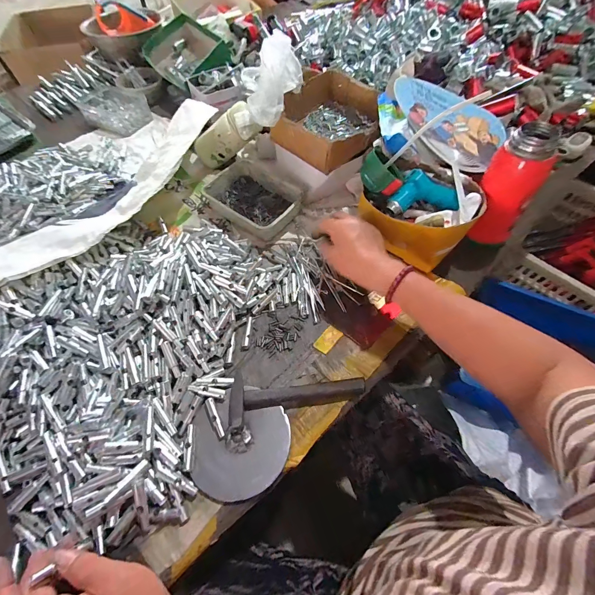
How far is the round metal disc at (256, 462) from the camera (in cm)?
38.1
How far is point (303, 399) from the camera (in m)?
0.389
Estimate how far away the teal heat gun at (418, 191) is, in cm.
47.8
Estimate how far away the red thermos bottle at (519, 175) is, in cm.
47.6
